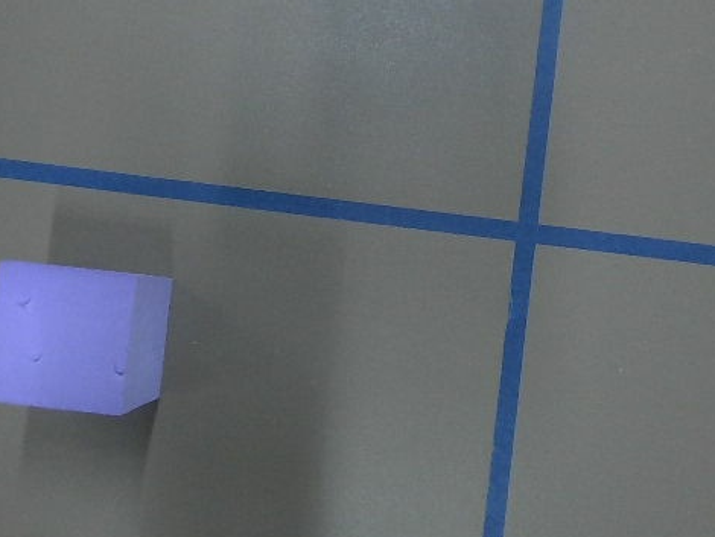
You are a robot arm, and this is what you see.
[request] distance camera the point at [158, 25]
Roughly is fine.
[reply] The depth is 363 millimeters.
[request] How much distance separates the camera from the point at [323, 446]? Roughly is fine.
[reply] Approximately 355 millimeters.
[request] The point at [198, 482] is how far from the camera? Roughly is fine.
[reply] Around 353 millimeters.
